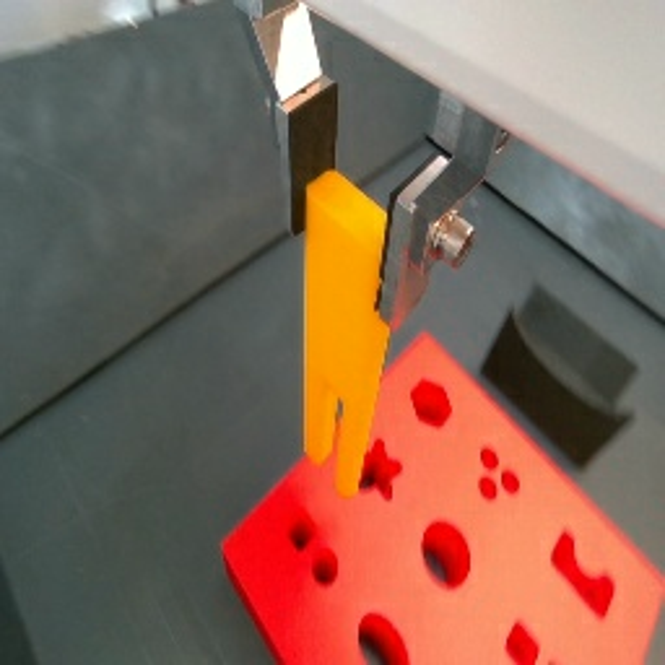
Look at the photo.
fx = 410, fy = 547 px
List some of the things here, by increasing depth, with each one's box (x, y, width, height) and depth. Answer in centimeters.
red block with holes: [223, 335, 442, 330]; 30.1 cm
black curved block: [483, 288, 153, 177]; 44.6 cm

